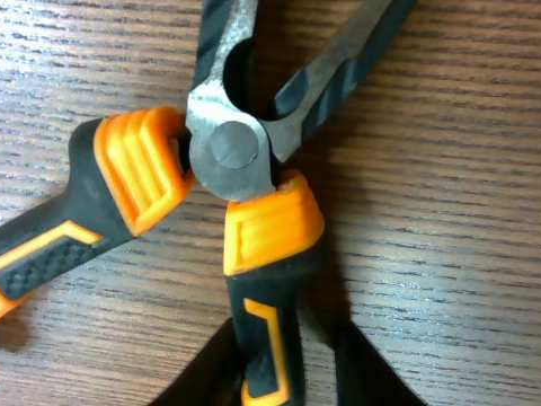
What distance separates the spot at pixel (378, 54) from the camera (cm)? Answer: 6.4 centimetres
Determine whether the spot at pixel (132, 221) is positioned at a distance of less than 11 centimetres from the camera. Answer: yes
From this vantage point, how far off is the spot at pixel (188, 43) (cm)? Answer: 7.1 centimetres
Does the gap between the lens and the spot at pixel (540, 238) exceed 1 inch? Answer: yes
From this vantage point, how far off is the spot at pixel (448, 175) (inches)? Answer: 3.0 inches
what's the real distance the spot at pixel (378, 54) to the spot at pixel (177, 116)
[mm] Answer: 38 millimetres
